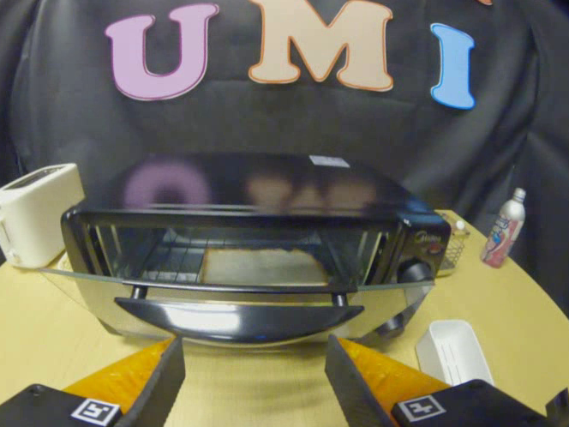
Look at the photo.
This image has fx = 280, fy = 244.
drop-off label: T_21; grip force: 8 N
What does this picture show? It shows a gripper in front of a toaster oven on a table, with a few other items around it.
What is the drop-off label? T_21
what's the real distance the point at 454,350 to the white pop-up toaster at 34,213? 657mm
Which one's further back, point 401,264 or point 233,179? point 233,179
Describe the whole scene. A black toaster oven with its door partly open sits on a light wooden table, with a white toaster to its left and a small white container and a bottle to its right. A dark cloth hangs behind it with large coloured letters on it. Two gripper fingers with orange parts and black-and-white markers reach in from the bottom.
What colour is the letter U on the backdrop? Light purple
